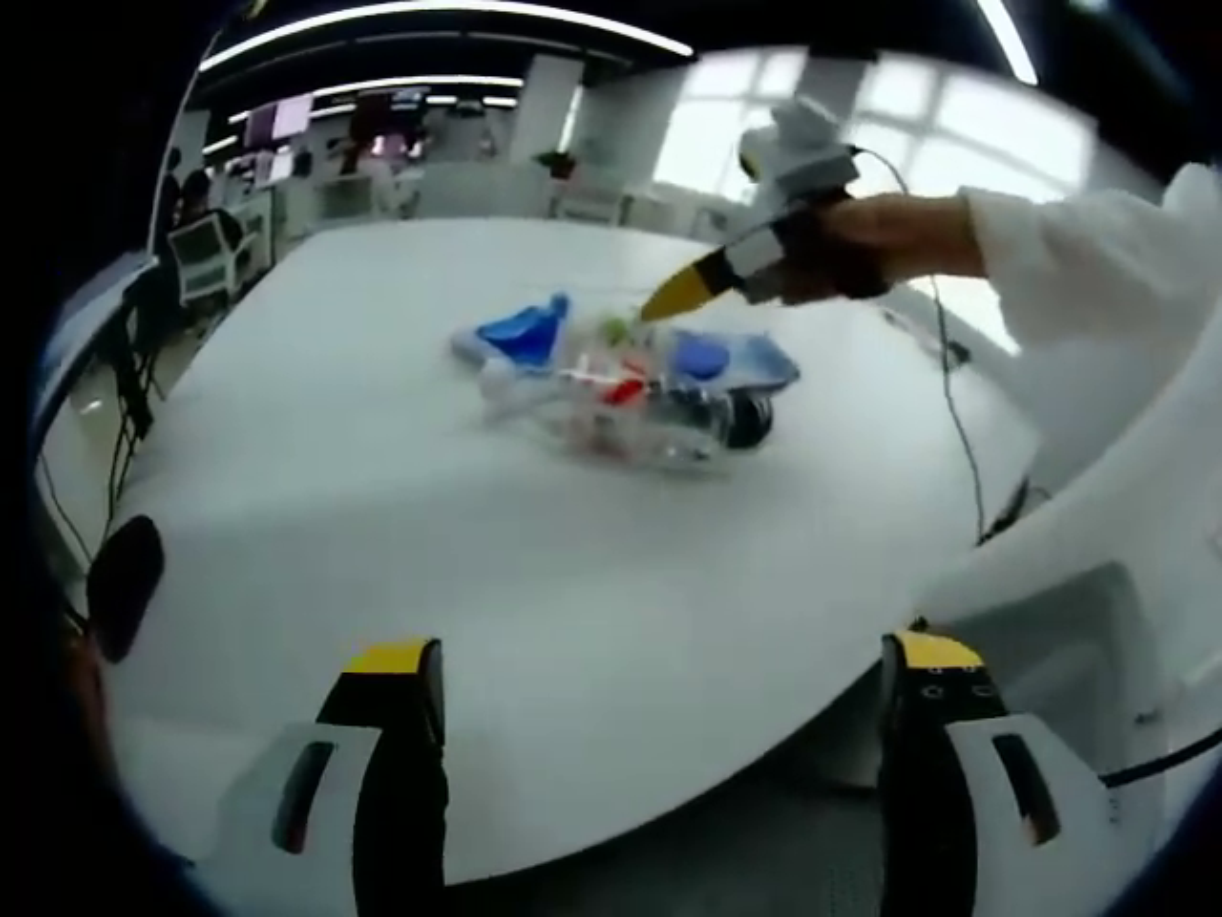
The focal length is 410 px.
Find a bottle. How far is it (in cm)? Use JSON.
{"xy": [613, 411], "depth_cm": 25.6}
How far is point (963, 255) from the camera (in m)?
0.167
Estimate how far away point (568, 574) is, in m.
0.206
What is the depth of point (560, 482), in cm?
25.4
